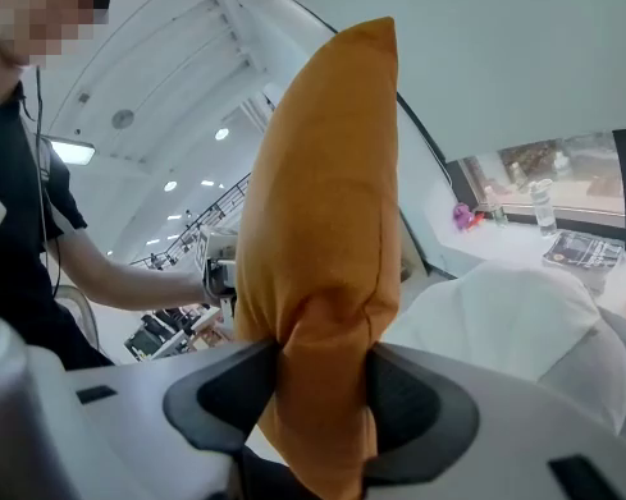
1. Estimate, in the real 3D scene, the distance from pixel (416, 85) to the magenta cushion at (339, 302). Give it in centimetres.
Not in view
2. Depth to the cushion at (327, 220), please. Give it in centimetres.
9.8 centimetres
